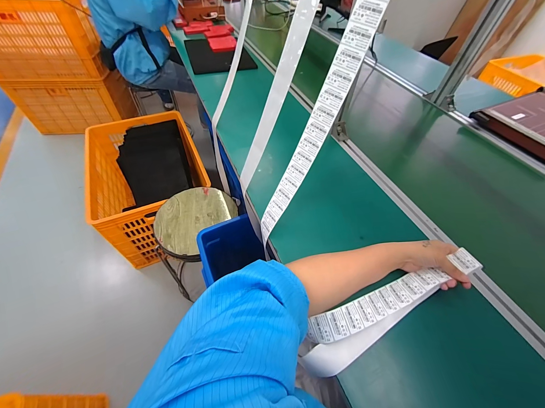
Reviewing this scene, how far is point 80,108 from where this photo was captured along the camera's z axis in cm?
154.7

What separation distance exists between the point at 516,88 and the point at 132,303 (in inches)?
95.69

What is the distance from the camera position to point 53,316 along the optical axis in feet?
4.836

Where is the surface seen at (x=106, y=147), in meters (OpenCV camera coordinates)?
(-0.876, -0.300, 1.250)

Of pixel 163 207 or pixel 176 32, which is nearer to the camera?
pixel 163 207

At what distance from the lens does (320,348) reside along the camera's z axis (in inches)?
13.85

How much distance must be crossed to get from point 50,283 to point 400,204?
6.767ft

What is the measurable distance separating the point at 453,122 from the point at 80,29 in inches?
71.70

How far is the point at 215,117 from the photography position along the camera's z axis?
0.678m

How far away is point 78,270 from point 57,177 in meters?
0.676

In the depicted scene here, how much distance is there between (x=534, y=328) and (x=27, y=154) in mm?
2393

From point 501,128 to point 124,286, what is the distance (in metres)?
1.681

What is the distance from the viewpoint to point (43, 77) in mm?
1387

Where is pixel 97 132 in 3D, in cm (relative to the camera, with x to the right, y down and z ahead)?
(-86.9, -35.4, 117.2)

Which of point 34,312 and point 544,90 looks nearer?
point 544,90

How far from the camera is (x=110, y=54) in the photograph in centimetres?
118.3

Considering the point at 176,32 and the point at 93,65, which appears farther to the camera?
the point at 93,65

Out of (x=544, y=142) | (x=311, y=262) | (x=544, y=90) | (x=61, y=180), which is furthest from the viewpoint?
(x=61, y=180)

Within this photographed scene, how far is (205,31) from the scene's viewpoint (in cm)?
112.9

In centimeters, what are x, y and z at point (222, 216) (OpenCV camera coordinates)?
(-17.2, 4.4, 81.7)

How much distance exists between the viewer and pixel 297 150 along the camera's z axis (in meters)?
0.412

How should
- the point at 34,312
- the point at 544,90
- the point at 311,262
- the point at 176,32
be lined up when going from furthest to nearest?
the point at 34,312
the point at 176,32
the point at 544,90
the point at 311,262

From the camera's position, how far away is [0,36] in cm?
122.5
